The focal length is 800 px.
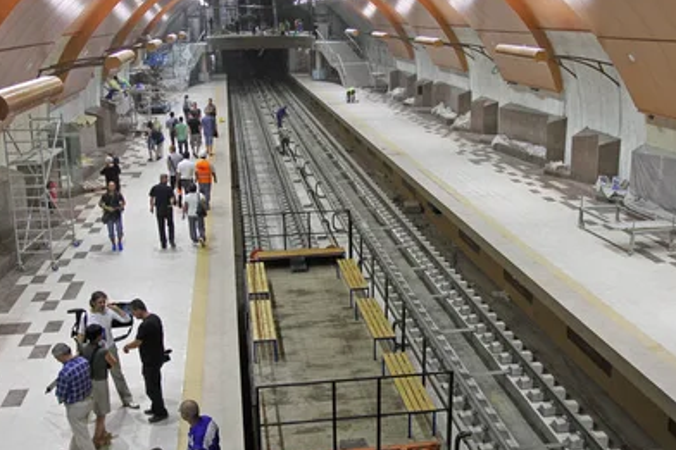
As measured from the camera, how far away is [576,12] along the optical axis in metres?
15.8

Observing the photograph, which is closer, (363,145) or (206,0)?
(363,145)

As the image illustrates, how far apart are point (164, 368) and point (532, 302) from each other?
6.15m

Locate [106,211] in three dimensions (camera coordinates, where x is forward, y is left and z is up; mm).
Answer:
(13009, 3694, 221)

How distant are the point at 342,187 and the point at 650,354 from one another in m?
14.1

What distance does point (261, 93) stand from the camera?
50141 millimetres

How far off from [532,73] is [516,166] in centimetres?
259

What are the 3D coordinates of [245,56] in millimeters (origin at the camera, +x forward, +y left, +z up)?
(64957, 7398, 13645)

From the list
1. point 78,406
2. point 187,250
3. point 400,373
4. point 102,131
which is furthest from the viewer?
point 102,131

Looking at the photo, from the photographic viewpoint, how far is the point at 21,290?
38.4ft

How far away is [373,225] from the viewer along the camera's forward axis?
18.6m

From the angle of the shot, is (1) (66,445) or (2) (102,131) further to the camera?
(2) (102,131)

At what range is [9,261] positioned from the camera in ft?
41.2

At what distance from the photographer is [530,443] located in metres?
9.08

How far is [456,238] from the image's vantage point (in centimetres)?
1663

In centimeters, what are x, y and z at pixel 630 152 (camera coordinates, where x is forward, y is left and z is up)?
(1671, -626, 155)

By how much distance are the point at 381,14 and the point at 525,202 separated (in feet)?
73.3

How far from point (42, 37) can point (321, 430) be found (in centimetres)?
1046

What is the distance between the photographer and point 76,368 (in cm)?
681

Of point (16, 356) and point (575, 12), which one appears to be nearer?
point (16, 356)

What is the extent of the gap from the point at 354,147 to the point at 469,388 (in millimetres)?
19834

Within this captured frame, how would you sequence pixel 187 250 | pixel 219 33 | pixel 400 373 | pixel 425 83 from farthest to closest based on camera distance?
1. pixel 219 33
2. pixel 425 83
3. pixel 187 250
4. pixel 400 373

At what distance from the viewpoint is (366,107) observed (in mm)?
34891
